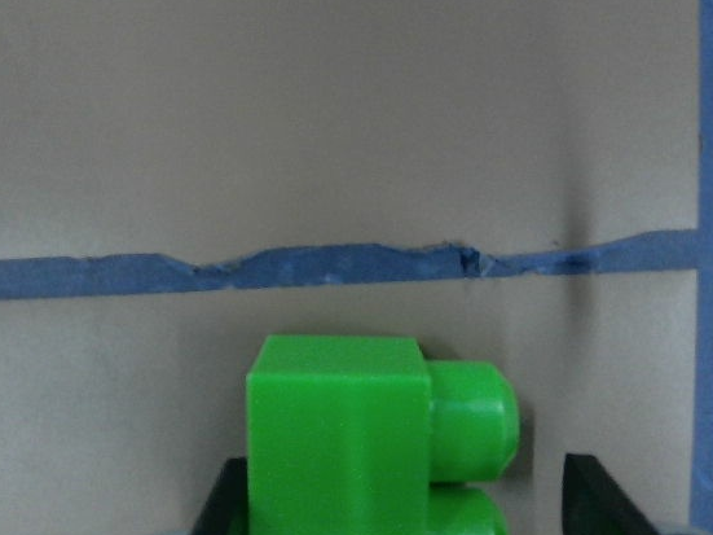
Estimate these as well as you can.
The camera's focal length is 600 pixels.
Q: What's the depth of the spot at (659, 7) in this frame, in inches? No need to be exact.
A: 6 in
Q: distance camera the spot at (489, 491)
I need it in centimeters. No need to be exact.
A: 16 cm
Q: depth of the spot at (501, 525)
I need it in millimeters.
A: 141 mm
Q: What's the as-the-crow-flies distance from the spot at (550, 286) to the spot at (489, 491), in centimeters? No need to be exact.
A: 6 cm
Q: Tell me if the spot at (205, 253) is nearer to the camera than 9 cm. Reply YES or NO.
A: NO
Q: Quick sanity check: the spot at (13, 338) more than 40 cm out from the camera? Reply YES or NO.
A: NO
